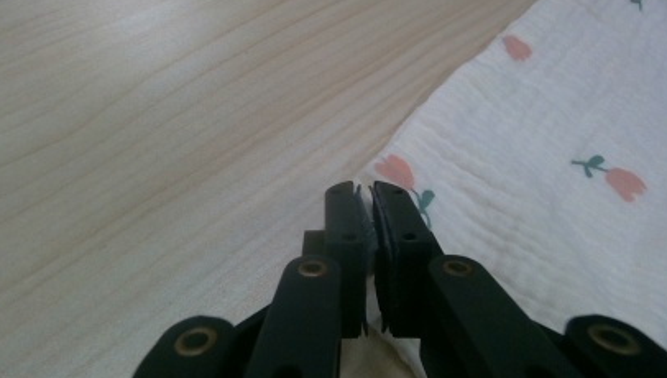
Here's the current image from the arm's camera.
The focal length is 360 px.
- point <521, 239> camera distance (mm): 123
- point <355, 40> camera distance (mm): 155
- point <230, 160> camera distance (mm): 120
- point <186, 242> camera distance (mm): 106
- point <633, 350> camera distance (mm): 52
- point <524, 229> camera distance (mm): 125
